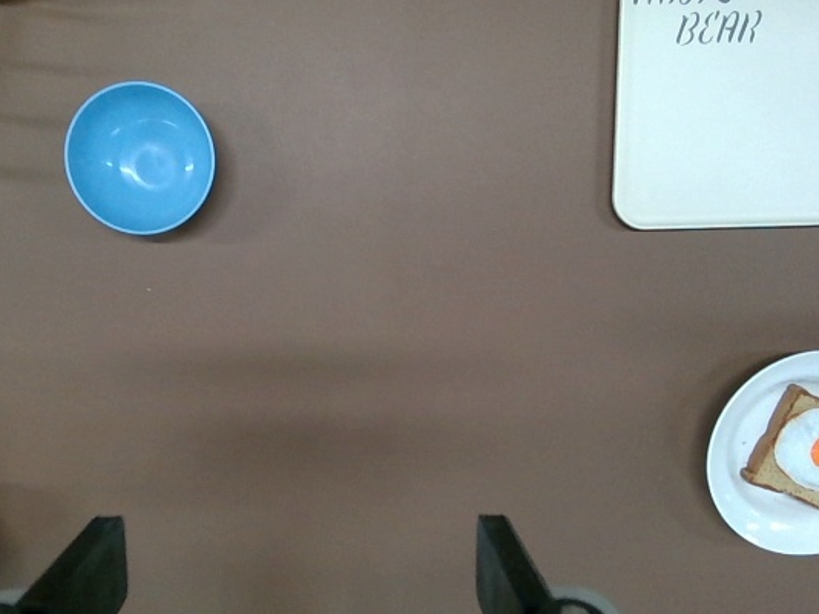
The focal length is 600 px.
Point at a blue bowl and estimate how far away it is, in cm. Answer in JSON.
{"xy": [140, 158], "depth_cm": 56.6}
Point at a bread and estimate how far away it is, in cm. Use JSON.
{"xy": [763, 472], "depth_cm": 60.3}
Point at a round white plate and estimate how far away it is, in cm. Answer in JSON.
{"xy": [776, 522], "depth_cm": 63.1}
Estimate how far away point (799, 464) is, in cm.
60.8
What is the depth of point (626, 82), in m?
0.580
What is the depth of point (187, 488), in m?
0.630
